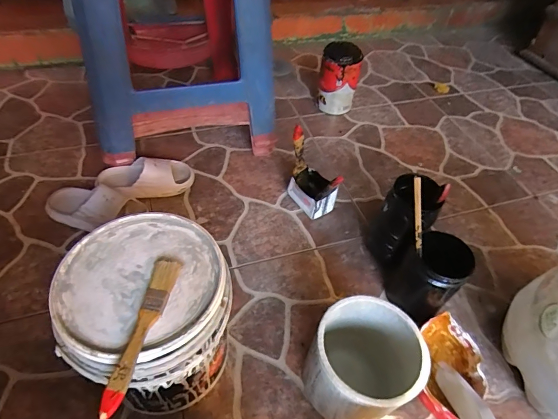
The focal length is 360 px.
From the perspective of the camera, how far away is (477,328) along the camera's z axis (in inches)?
23.37

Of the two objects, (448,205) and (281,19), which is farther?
(281,19)

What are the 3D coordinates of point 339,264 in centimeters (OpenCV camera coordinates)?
(11.0, 10.1, 65.9)

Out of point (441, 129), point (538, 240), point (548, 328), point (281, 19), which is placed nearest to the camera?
point (548, 328)

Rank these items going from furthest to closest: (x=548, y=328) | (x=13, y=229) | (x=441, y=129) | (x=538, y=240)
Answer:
(x=441, y=129), (x=538, y=240), (x=13, y=229), (x=548, y=328)

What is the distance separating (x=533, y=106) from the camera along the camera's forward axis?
3.709 feet

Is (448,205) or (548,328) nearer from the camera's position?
(548,328)

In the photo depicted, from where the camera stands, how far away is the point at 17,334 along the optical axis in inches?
20.54

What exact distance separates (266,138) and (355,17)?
835 mm

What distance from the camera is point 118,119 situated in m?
0.67

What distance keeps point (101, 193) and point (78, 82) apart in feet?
1.80

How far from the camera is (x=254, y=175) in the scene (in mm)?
795

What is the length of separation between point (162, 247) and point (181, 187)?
318 millimetres

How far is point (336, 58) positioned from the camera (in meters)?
0.91

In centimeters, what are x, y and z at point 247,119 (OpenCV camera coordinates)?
(-6.8, -19.1, 76.7)

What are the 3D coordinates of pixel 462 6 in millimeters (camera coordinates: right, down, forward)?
(736, -816, 1484)

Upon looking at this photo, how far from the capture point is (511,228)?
76.4 cm

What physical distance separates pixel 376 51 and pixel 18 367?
134.3 cm

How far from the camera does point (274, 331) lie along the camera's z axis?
1.831 ft

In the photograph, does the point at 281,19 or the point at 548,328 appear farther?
the point at 281,19

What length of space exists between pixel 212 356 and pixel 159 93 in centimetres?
47.9

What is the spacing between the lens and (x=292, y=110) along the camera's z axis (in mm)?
1024

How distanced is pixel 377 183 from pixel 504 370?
0.42 meters
